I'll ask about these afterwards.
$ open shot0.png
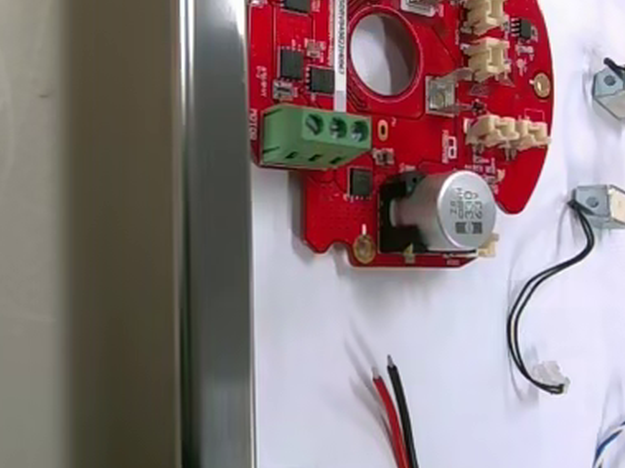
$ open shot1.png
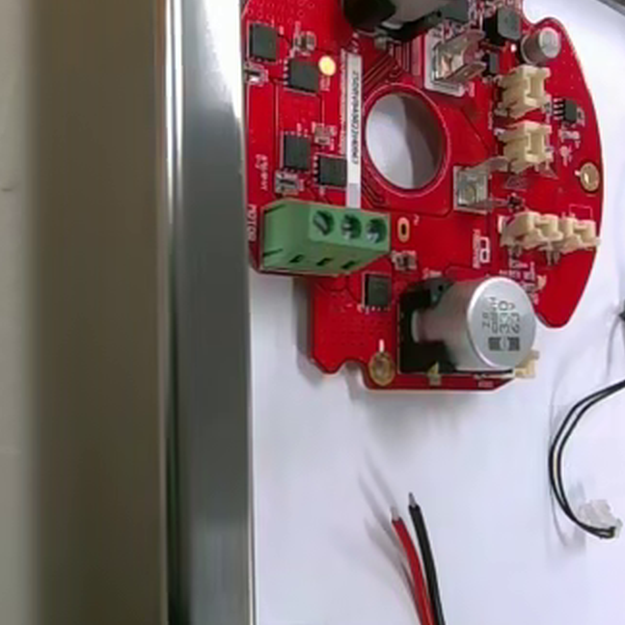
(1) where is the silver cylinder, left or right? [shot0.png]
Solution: right
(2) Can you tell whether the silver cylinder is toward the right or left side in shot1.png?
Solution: right
